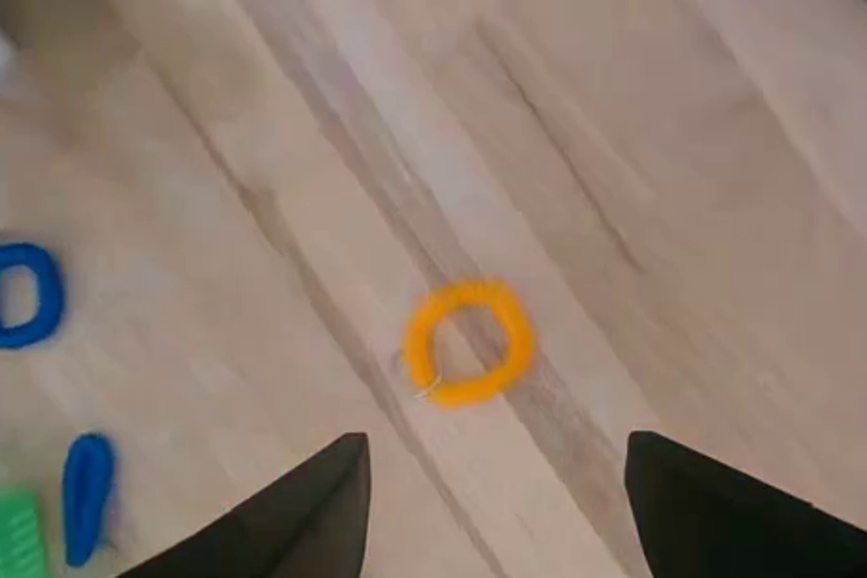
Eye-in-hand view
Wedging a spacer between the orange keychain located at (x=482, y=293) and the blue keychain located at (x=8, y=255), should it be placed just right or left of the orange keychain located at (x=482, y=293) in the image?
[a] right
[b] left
[b]
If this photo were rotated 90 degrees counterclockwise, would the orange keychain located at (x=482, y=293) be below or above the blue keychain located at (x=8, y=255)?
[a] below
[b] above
[b]
